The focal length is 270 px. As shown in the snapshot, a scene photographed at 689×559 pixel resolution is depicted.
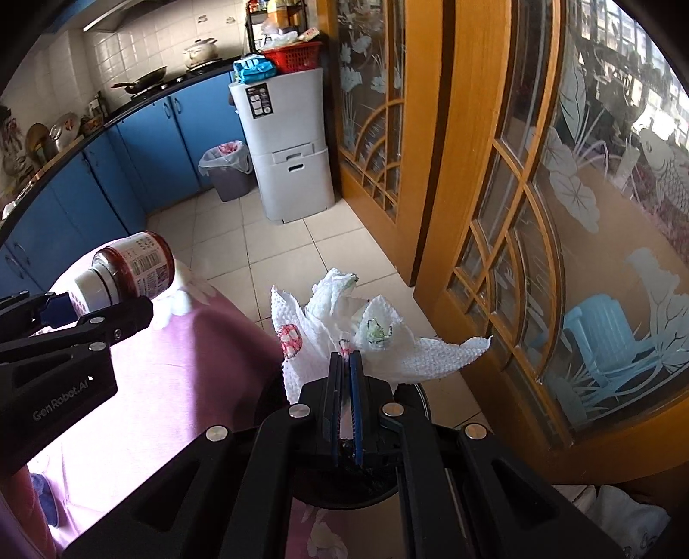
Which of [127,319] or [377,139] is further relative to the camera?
[377,139]

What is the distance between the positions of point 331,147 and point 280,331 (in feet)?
3.852

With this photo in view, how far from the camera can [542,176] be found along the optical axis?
29.1cm

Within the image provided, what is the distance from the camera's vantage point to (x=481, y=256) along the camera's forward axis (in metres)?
0.492

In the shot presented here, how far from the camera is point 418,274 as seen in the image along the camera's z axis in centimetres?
79.8

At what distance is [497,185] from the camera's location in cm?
39.1

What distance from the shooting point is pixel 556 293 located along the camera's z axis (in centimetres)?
32.7

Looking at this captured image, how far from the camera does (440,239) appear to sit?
618mm

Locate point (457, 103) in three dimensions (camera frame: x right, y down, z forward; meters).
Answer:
(0.210, -0.349, 0.367)

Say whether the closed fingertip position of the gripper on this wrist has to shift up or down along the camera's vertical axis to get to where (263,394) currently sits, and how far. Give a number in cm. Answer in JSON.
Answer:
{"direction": "down", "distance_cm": 9.5}

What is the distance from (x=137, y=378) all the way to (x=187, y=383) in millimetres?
64

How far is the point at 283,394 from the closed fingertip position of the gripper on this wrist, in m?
0.249

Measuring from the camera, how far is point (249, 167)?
1290mm

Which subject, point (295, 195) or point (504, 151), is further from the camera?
point (295, 195)

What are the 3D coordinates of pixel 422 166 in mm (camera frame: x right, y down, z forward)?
(190, -302, 568)

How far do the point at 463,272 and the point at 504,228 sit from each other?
19.9cm

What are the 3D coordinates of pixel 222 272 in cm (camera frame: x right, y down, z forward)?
(-51.1, -7.7, 103.5)

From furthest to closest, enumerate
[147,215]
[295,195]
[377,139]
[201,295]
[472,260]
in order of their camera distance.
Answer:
1. [147,215]
2. [295,195]
3. [377,139]
4. [472,260]
5. [201,295]

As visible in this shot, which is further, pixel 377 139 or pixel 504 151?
pixel 377 139

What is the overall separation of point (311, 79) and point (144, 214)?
134.9cm

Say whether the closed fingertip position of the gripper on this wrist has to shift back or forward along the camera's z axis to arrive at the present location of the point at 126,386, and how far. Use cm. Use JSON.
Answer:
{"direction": "forward", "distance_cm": 4.3}

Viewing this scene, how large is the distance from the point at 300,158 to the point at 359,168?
0.256 metres

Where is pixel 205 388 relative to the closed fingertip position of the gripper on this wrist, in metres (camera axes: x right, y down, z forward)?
(-0.114, 0.042, 0.054)

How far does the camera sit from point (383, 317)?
0.393ft

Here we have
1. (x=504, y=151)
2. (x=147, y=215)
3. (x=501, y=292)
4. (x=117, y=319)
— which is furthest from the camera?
(x=147, y=215)

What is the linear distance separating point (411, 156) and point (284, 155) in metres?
0.574

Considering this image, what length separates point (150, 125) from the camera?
95.3cm
